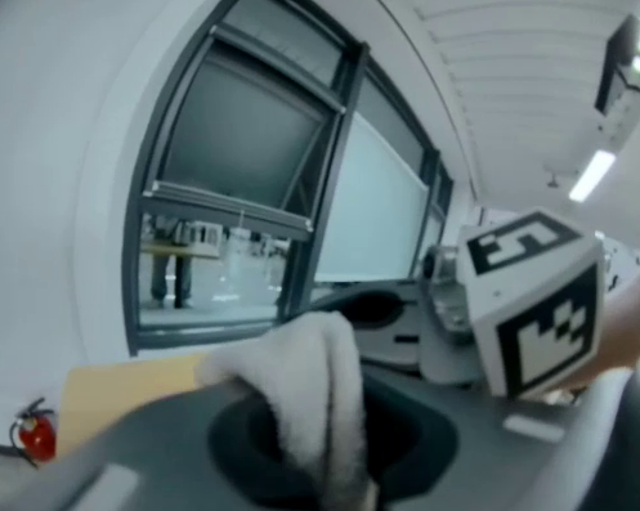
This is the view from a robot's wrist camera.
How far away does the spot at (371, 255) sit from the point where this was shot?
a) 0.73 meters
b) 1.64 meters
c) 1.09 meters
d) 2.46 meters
b
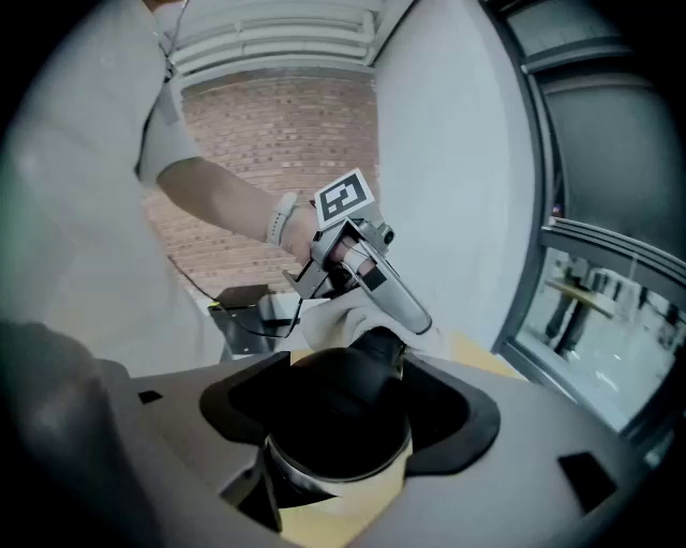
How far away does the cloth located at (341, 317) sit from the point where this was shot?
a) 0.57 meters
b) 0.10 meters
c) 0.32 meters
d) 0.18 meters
d
